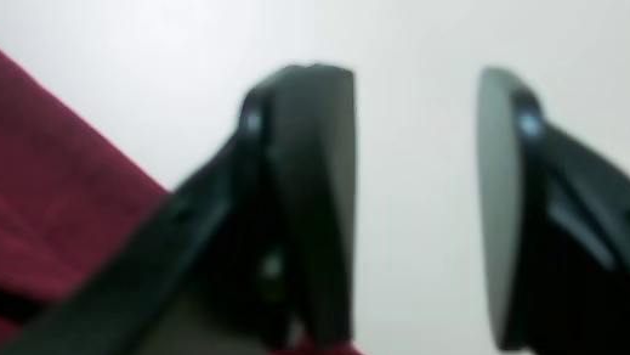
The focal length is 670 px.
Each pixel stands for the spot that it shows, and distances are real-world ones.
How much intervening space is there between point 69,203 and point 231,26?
0.255ft

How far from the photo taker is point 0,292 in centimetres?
18.3

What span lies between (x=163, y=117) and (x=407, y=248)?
0.291 ft

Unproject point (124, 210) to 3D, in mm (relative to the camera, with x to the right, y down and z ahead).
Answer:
(-54, 10, 203)

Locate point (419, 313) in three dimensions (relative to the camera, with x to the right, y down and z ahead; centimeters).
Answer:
(3.5, 4.5, 21.7)

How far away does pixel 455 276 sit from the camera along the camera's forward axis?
0.22m

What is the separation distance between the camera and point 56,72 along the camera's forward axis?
21.4 centimetres

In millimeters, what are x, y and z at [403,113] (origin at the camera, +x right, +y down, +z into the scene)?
(32, -23, 237)

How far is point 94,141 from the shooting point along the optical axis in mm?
205

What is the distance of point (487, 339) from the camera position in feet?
0.72

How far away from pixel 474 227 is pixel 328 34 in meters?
0.09

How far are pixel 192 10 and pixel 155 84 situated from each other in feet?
0.10

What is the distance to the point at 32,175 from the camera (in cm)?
20.1

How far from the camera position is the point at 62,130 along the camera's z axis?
0.667 ft

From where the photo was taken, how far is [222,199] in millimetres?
87

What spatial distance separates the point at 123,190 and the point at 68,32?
0.180 feet

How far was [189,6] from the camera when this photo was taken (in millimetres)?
231
